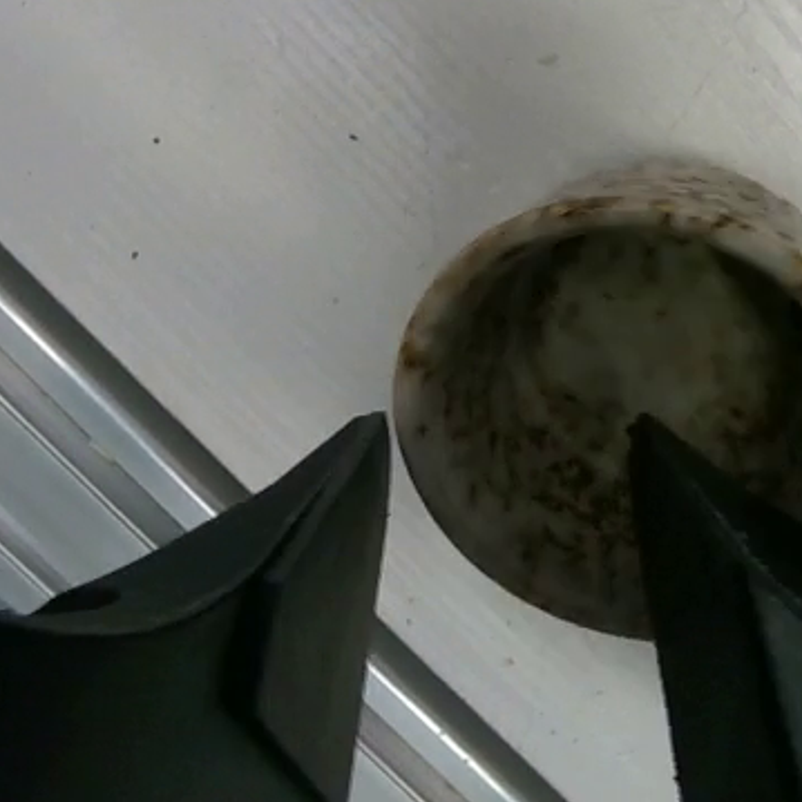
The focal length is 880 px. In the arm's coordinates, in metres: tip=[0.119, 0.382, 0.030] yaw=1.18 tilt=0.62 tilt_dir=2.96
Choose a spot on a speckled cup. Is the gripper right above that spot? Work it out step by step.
Speckled cup: pixel (666, 289)
Spot straight below the gripper: (505, 407)
Gap right in the image ≈ 0.026 m
Gap up in the image ≈ 0.018 m
Image right, in the arm's axes = (cos(yaw), sin(yaw)) = (cos(1.18), sin(1.18)) = (0.381, 0.925)
Image up, in the arm's axes = (-sin(yaw), cos(yaw)) = (-0.925, 0.381)
Move = gap right × image right + gap up × image up = 0.026 × (0.381, 0.925) + 0.018 × (-0.925, 0.381) = (-0.007, 0.031) m
Goal = tip + move = (0.119, 0.382) + (-0.007, 0.031) = (0.112, 0.413) m
Distance to move = √((-0.007)² + 0.031²) = 0.032 m
Lined up (within 0.02 m)? 0.032 ≥ 0.02, so no
